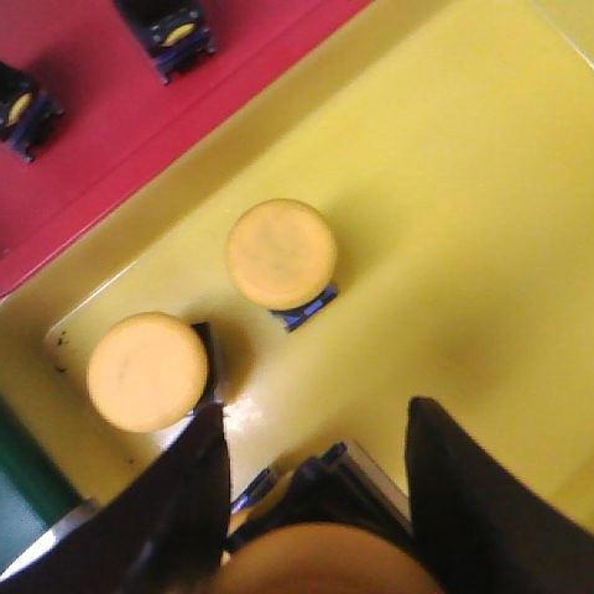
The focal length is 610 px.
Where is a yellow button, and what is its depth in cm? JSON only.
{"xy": [149, 364], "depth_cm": 19.8}
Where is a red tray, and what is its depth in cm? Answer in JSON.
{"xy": [0, 215], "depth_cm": 28.2}
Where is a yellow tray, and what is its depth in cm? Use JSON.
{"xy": [504, 157], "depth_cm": 28.6}
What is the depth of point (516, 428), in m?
0.266
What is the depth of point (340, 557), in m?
0.084
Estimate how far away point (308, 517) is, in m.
0.120
